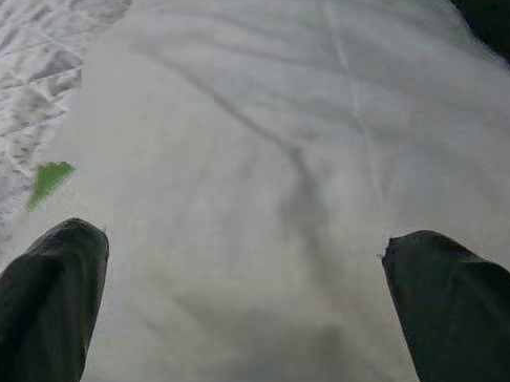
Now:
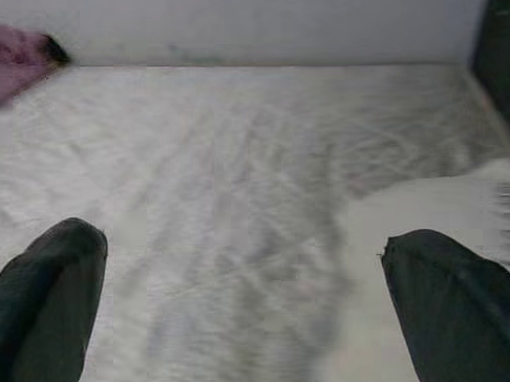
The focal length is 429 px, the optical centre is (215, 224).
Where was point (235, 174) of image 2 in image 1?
[27, 13]
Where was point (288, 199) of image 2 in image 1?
[83, 28]
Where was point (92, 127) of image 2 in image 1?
out of view
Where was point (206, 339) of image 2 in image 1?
out of view
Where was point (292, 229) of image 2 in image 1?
[84, 49]
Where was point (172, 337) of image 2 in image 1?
out of view
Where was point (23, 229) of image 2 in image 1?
out of view
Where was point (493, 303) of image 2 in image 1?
on the gripper
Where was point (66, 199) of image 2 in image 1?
out of view
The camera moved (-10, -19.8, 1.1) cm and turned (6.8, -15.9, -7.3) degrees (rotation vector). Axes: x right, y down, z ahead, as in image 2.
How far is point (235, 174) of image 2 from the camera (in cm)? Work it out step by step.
Match in image 1: (27, 13)
Lens distortion: small
Without the rotation = (27, 13) rotated by (-6.8, 15.9, 7.3) degrees = (183, 72)
Parallax in y = 72 - 174 = -102 px
Pixels from centre = 72 - 224 = -152 px
Depth = (focal length · move down - pixels from centre · move ahead) / parallax = (429 · (-19.8) - (-152) · 1.1) / (-102) = (-8494.2 - (-167.2)) / (-102) = -8327 / (-102) = 81.6 cm
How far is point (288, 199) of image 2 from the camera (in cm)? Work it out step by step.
Match in image 1: (83, 28)
Lens distortion: small
Without the rotation = (83, 28) rotated by (-6.8, 15.9, 7.3) degrees = (229, 86)
Parallax in y = 86 - 199 = -113 px
Pixels from centre = 86 - 224 = -138 px
Depth = (focal length · move down - pixels from centre · move ahead) / parallax = (429 · (-19.8) - (-138) · 1.1) / (-113) = (-8494.2 - (-151.8)) / (-113) = -8342.4 / (-113) = 73.8 cm
